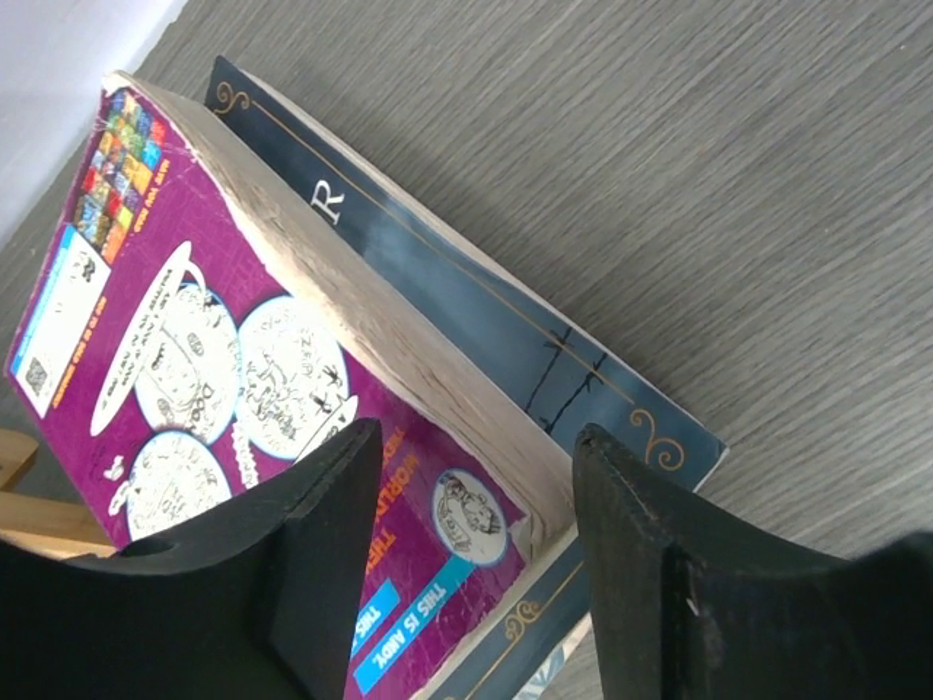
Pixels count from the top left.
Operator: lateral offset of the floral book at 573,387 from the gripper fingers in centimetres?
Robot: With respect to the gripper tips, the lateral displacement of the floral book at 573,387 is 2.6 cm right.
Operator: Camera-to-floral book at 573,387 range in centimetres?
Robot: The camera is separated from the floral book at 573,387 by 16.4 cm.
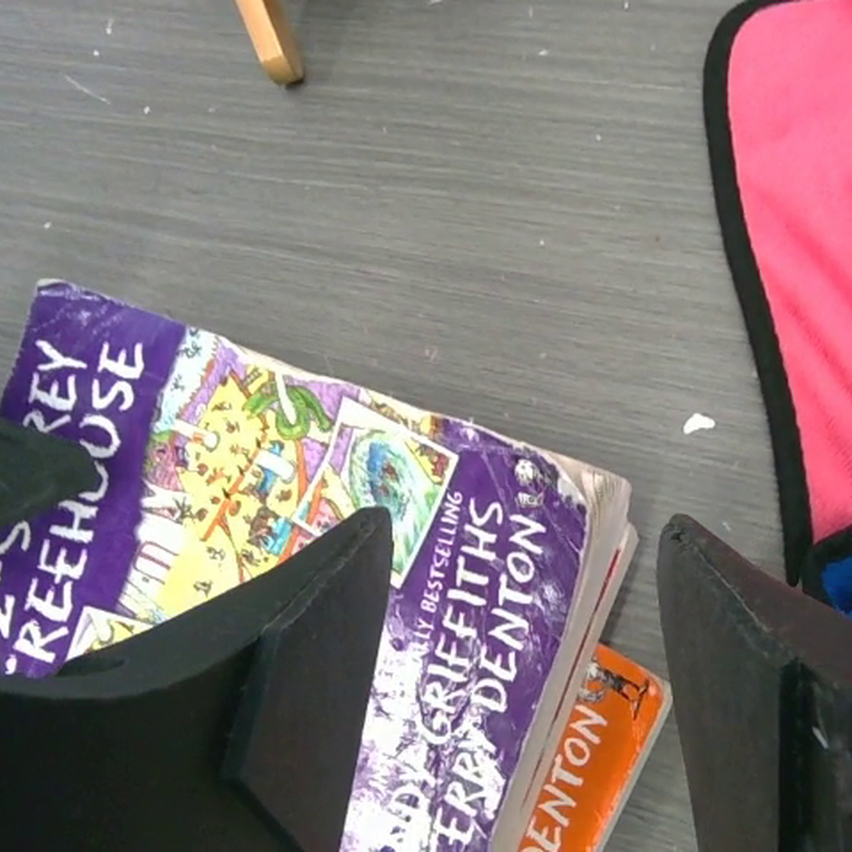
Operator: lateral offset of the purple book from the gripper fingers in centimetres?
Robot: With respect to the gripper tips, the lateral displacement of the purple book is 8.0 cm left.
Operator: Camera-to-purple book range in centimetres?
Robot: The camera is separated from the purple book by 22.0 cm.
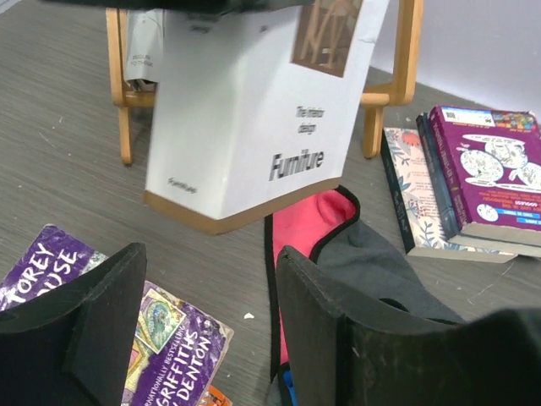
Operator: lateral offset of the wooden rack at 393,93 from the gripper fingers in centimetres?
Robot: With respect to the gripper tips, the lateral displacement of the wooden rack is 22.7 cm right.
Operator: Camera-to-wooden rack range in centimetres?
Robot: The camera is separated from the wooden rack by 45.7 cm.
